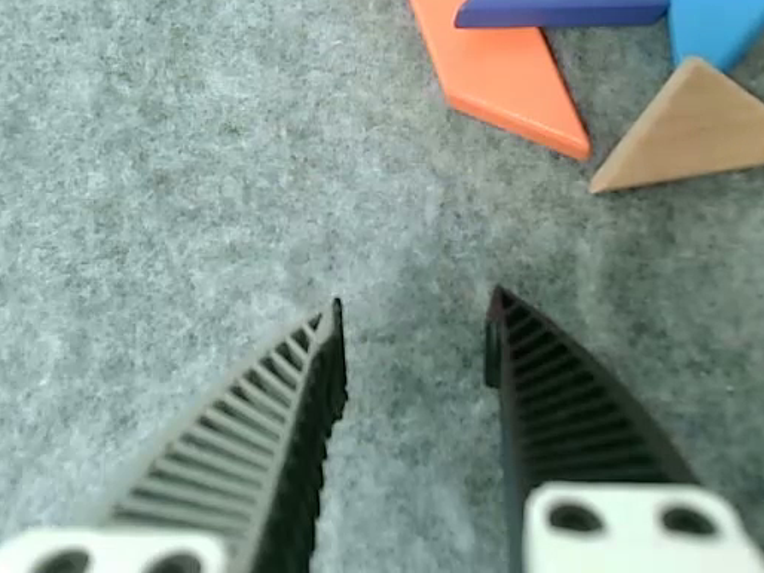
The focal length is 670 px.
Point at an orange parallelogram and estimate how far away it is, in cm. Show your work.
Location: (488, 70)
Endpoints: (434, 68), (528, 26)
Size in the image = √((528 − 434)² + (68 − 26)²) = 103 px
Physical size ≈ 2.3 cm
Depth = focal length × physical size / size in the image = 670 × 2.3 / 103 = 15.0 cm
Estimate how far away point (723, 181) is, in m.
0.140
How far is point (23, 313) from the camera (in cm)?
15.3
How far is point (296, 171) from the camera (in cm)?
15.2
